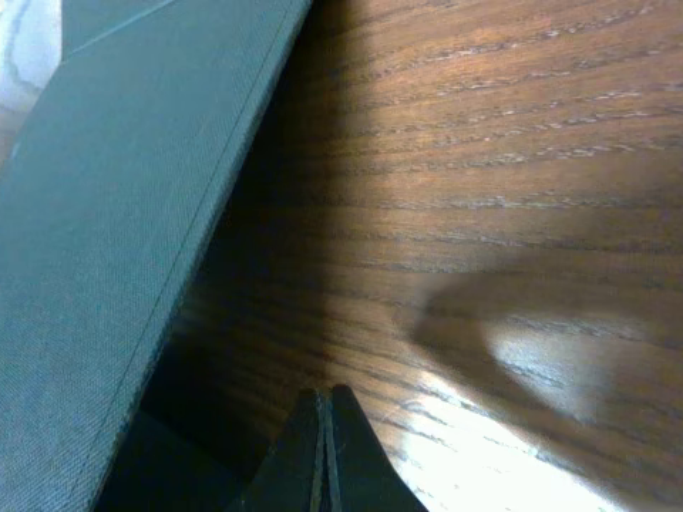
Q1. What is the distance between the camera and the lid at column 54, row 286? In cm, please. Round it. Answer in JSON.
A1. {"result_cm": 12}

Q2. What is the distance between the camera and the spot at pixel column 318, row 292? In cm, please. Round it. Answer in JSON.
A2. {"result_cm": 13}

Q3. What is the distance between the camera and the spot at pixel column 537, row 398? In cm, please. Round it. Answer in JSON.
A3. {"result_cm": 9}

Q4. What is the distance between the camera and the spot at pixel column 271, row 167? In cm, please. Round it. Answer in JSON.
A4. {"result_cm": 14}

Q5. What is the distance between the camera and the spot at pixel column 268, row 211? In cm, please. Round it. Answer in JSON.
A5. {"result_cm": 14}

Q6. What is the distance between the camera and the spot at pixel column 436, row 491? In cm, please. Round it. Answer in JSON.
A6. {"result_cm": 11}

